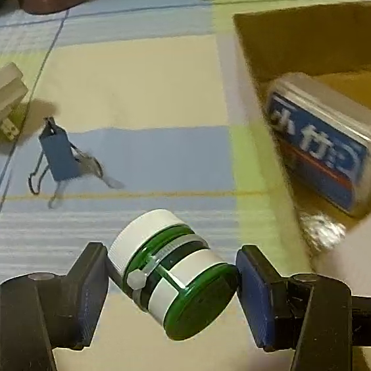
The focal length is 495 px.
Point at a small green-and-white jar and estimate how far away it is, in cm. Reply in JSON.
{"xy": [174, 275], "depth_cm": 12.4}
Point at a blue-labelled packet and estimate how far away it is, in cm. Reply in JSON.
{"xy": [329, 140], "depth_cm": 27.0}
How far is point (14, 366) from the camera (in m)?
0.064
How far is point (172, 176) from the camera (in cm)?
33.6
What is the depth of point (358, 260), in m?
0.235
